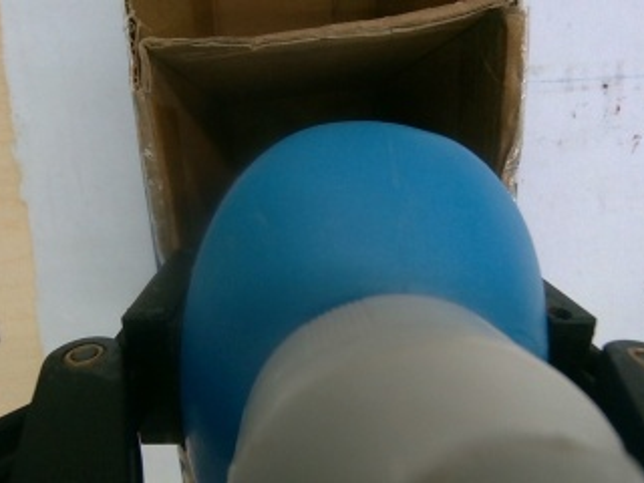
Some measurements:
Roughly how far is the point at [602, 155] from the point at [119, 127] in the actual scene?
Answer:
roughly 31.8 centimeters
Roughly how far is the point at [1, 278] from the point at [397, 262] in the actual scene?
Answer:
roughly 32.5 centimeters
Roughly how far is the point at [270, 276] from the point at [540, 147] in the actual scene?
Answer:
roughly 27.0 centimeters
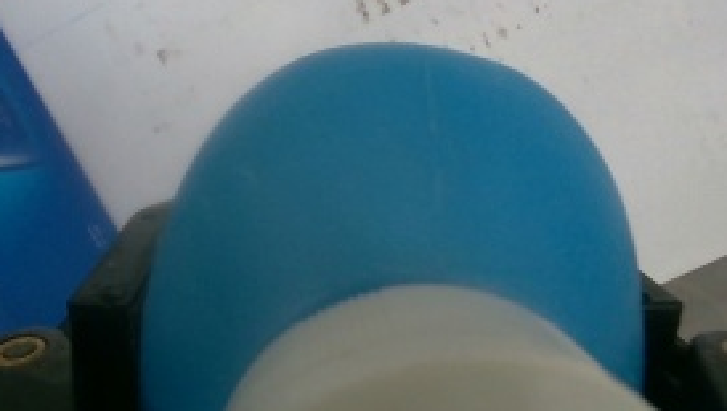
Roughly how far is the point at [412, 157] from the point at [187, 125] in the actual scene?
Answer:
roughly 27.7 centimeters
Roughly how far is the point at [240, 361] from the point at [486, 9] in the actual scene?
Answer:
roughly 32.4 centimeters
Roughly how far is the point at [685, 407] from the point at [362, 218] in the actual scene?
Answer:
roughly 5.2 centimeters
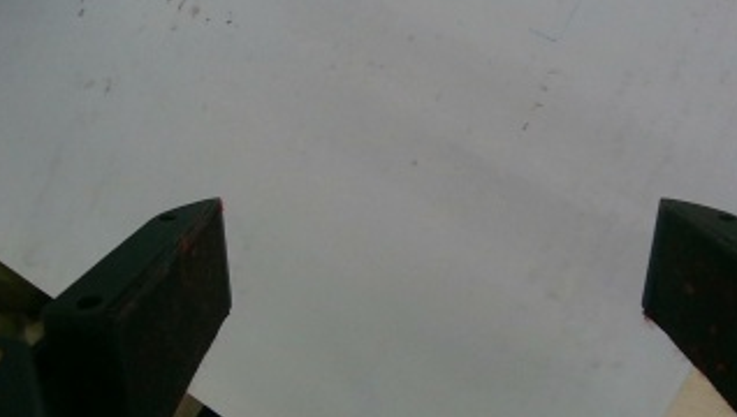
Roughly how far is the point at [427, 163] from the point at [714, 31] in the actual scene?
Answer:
roughly 16.4 centimeters
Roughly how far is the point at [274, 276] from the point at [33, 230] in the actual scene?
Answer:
roughly 16.1 centimeters
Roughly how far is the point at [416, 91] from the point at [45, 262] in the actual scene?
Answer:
roughly 24.8 centimeters
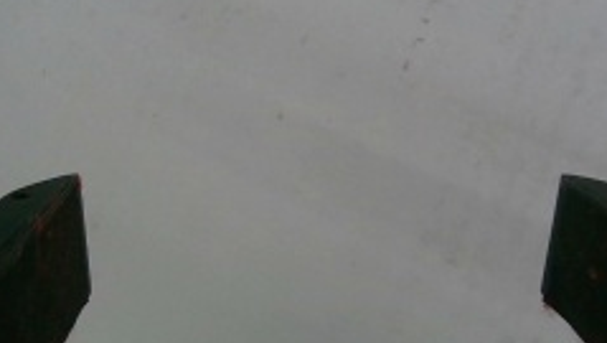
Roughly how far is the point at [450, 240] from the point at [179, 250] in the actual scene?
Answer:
roughly 12.4 centimeters
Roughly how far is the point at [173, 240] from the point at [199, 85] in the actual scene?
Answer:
roughly 7.7 centimeters
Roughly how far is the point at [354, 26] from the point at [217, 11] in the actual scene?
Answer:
roughly 7.0 centimeters
